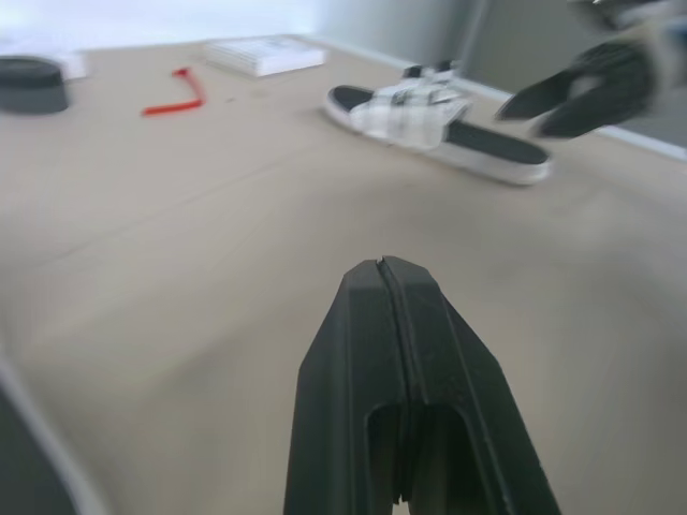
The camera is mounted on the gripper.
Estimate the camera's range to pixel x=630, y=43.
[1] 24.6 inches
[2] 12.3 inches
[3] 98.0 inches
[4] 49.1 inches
2
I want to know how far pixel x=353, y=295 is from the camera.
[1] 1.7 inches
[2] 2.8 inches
2
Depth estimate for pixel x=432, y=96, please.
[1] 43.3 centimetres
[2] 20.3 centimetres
1
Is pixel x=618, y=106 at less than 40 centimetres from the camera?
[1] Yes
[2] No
1
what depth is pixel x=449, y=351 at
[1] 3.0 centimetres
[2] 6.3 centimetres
2
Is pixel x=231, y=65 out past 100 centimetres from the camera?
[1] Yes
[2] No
2
